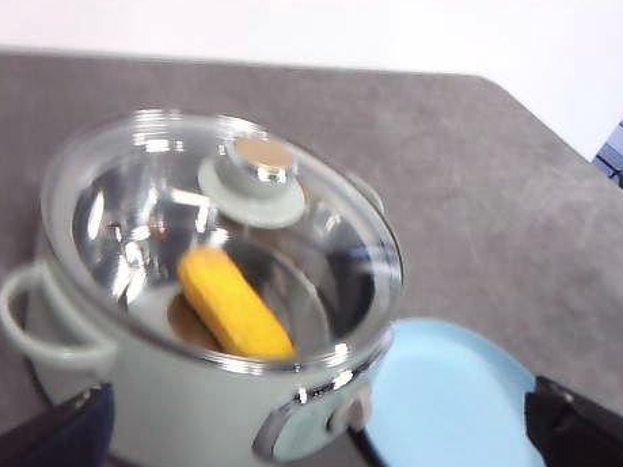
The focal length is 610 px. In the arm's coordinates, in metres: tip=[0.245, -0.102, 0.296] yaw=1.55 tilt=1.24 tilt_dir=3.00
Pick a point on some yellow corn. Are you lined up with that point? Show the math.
Yellow corn: at (234, 303)
Where the gripper would land if it went straight down: below the image
Offset right in the image ≈ 0.001 m
Offset up in the image ≈ 0.239 m
Image right, in the arm's axes = (cos(yaw), sin(yaw)) = (cos(1.55), sin(1.55)) = (0.021, 1.000)
Image up, in the arm's axes = (-sin(yaw), cos(yaw)) = (-1.000, 0.021)
Move = offset right × image right + offset up × image up = 0.001 × (0.021, 1.000) + 0.239 × (-1.000, 0.021) = (-0.239, 0.006) m
Goal = tip + move = (0.245, -0.102) + (-0.239, 0.006) = (0.006, -0.096) m
Length of the move = √((-0.239)² + 0.006²) = 0.239 m
Lined up (within 0.02 m)? 0.239 ≥ 0.02, so no
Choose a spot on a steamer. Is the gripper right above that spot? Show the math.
Steamer: at (177, 412)
Where the gripper would land if it went straight down: below the image
Offset right in the image ≈ -0.023 m
Offset up in the image ≈ 0.132 m
Image right, in the arm's axes = (cos(yaw), sin(yaw)) = (cos(1.55), sin(1.55)) = (0.021, 1.000)
Image up, in the arm's axes = (-sin(yaw), cos(yaw)) = (-1.000, 0.021)
Move = offset right × image right + offset up × image up = -0.023 × (0.021, 1.000) + 0.132 × (-1.000, 0.021) = (-0.132, -0.020) m
Goal = tip + move = (0.245, -0.102) + (-0.132, -0.020) = (0.113, -0.122) m
Length of the move = √((-0.132)² + (-0.020)²) = 0.134 m
Lined up (within 0.02 m)? 0.134 ≥ 0.02, so no
